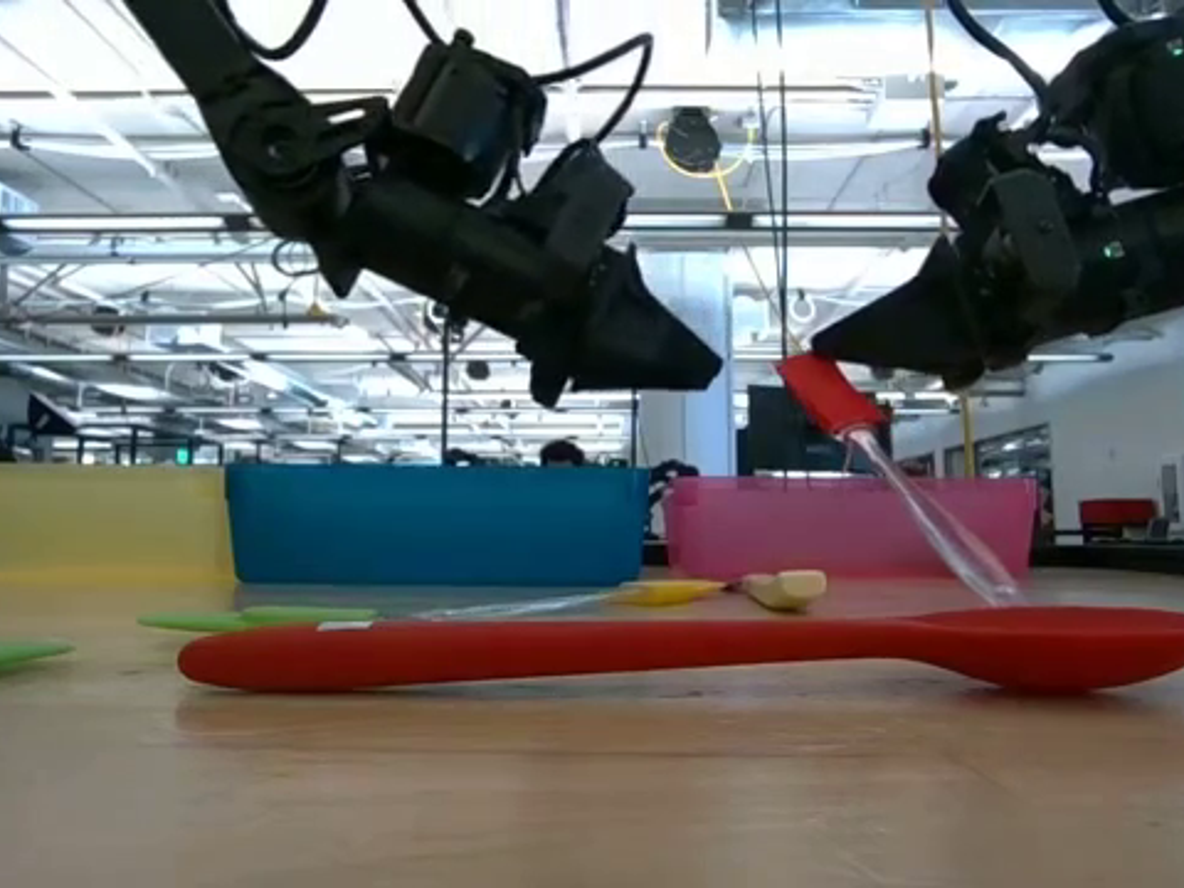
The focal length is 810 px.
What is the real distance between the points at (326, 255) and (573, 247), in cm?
15.3
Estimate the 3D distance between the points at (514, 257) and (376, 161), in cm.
10.0
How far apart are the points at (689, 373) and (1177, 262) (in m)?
0.230
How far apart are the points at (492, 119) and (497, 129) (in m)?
0.006
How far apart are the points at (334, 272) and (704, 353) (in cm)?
19.7
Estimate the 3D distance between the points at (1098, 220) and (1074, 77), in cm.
8.4
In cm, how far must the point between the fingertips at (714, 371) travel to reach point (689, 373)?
1.5
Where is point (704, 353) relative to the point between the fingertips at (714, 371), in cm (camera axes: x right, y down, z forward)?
-0.7, -0.8, -1.4
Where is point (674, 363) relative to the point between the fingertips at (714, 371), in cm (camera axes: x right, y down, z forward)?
-2.3, -0.2, -1.8
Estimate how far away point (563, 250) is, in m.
0.341
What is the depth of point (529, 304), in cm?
40.8
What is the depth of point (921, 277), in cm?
38.8
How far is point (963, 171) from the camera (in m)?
0.397
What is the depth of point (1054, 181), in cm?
31.3
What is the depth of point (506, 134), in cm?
44.2
